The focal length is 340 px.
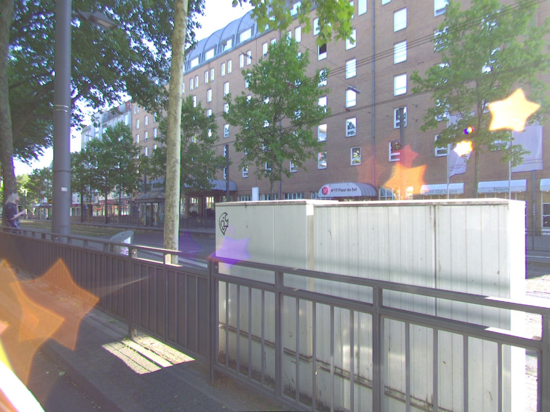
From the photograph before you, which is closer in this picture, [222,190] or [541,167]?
[541,167]

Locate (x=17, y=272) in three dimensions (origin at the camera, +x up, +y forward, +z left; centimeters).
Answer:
(-141, 756, 566)

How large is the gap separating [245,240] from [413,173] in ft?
54.6

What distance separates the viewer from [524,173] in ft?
76.4

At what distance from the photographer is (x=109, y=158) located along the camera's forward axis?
37.5 m

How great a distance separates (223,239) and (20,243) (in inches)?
535

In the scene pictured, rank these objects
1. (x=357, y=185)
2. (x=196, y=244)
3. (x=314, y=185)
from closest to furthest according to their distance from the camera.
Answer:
(x=196, y=244), (x=357, y=185), (x=314, y=185)

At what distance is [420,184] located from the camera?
2804cm

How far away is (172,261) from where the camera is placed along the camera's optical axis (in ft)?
32.5

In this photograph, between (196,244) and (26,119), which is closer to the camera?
(196,244)

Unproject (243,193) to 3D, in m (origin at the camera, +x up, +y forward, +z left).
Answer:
(1.50, 43.13, 3.90)

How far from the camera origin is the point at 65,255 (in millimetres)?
5249

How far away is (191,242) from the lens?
63.2 feet

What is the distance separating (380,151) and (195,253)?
21.9 m

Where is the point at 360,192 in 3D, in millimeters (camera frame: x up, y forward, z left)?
(1141, 28764, -7148)

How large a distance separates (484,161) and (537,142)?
562 cm

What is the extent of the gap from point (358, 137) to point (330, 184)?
5131mm

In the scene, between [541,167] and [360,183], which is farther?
[360,183]

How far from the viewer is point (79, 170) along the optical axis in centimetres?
4491

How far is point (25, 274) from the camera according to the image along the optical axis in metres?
7.47

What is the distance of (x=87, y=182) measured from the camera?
44319 millimetres

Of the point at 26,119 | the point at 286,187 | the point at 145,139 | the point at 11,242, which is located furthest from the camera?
the point at 145,139

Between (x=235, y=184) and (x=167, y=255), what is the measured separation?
110 ft
